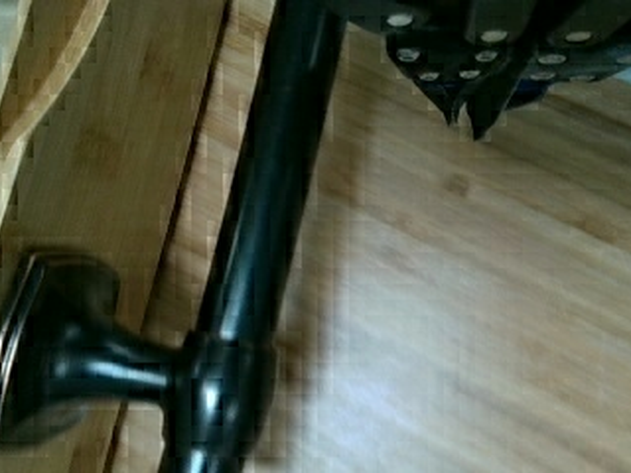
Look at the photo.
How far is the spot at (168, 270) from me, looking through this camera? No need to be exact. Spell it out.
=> Two hundred thirty-eight millimetres
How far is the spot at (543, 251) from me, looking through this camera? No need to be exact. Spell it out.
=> Two hundred twenty-one millimetres
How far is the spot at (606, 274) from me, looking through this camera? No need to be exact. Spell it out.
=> Two hundred sixteen millimetres
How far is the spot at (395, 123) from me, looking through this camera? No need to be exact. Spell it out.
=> Two hundred thirty-seven millimetres
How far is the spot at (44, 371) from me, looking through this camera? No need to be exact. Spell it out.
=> One hundred fifty-three millimetres
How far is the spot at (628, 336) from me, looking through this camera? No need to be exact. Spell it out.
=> Two hundred twelve millimetres
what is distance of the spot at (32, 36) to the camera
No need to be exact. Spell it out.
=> One hundred fifty-five millimetres
